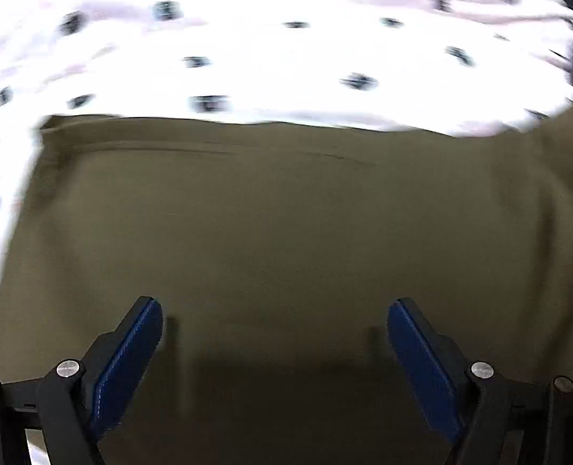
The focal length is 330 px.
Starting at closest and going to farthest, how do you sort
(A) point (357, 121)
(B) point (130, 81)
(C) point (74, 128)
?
(C) point (74, 128), (A) point (357, 121), (B) point (130, 81)

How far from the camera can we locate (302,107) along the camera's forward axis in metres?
0.265

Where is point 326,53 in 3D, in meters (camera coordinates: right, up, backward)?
(0.046, 0.197, -0.319)

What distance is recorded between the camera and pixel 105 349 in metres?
0.079

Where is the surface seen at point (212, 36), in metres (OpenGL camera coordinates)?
(-0.092, 0.245, -0.347)

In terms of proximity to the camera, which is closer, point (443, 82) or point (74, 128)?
point (74, 128)

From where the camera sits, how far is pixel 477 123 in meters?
0.250

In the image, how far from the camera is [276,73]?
0.297 m

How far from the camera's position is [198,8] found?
34.2 cm

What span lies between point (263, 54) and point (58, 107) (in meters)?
0.247

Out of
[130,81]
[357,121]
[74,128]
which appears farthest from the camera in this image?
[130,81]

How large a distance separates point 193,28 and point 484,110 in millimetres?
357

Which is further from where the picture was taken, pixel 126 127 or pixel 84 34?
pixel 84 34

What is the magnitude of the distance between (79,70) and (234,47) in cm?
20.3

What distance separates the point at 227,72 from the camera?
0.302 meters

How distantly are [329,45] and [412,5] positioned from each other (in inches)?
7.13

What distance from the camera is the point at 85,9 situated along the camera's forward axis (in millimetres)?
286

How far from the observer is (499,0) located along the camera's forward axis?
339 mm

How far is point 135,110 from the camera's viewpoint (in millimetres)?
271

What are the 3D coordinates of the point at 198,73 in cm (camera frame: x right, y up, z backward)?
(-9.1, 16.6, -30.2)

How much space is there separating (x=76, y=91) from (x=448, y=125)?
402mm

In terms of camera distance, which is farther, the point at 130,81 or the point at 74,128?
the point at 130,81

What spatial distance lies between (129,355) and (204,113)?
0.227 m
